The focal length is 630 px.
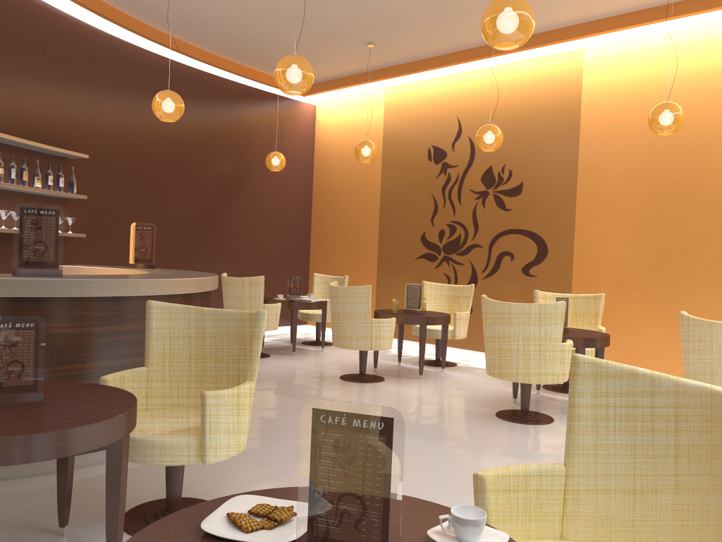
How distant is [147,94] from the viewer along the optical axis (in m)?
7.99

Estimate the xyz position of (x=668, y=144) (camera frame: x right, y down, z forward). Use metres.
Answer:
(3.33, -1.37, 6.76)

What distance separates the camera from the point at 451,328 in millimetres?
7665

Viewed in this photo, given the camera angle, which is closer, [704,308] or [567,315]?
[567,315]

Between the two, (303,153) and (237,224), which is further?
(303,153)

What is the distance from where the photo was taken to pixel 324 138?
10.4 metres

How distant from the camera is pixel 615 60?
23.5ft

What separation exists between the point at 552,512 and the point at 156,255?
7.20m

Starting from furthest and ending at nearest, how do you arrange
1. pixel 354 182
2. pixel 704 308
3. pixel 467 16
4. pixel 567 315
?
pixel 354 182, pixel 467 16, pixel 704 308, pixel 567 315

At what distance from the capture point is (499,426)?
16.2 ft

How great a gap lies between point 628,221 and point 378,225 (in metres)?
3.73

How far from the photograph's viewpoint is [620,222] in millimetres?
7092

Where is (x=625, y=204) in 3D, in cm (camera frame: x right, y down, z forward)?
(298, -75, 706)

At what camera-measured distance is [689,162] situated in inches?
260

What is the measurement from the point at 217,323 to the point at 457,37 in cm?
562

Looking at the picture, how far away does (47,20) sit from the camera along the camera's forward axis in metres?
6.56

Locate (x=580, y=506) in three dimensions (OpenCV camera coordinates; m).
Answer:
(0.67, 0.72, 1.91)

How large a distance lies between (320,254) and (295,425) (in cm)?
587

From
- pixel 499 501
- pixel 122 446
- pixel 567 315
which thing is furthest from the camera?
pixel 567 315

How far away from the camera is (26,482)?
337 centimetres

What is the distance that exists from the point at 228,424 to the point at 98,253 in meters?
5.33

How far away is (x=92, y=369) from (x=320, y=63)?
640 cm
